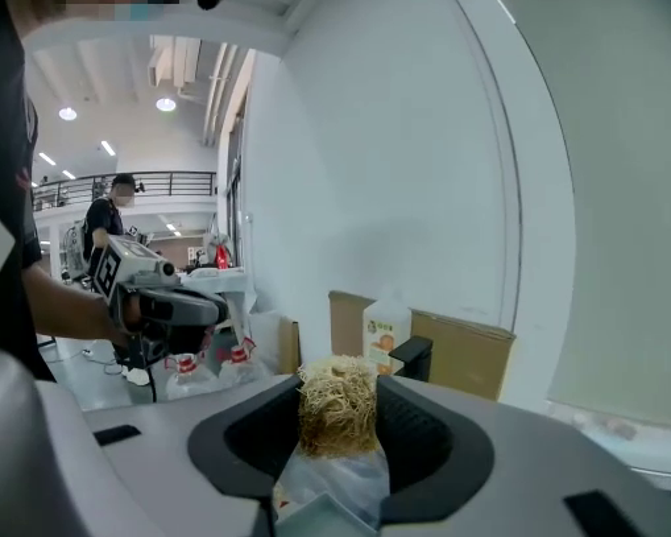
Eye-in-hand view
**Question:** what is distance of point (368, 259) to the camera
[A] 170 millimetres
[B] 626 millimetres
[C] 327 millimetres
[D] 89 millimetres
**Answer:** [B]

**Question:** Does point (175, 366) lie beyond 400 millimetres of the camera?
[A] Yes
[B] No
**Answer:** [A]

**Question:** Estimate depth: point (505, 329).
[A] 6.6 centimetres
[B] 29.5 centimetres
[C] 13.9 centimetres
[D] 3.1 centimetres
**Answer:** [B]

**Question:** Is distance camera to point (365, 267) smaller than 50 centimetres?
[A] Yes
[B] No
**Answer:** [B]

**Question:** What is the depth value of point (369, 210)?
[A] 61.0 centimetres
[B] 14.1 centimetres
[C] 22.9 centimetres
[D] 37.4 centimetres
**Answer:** [A]

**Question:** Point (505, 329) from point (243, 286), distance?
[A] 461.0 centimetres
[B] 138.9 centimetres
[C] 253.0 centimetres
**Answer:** [B]

